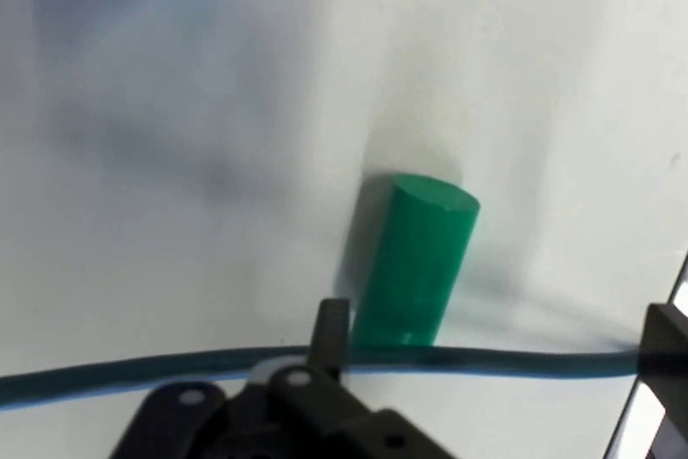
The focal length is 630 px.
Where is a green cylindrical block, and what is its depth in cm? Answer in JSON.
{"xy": [430, 210], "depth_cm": 19.0}
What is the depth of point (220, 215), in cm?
22.4
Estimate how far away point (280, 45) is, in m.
0.202
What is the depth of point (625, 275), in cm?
22.0
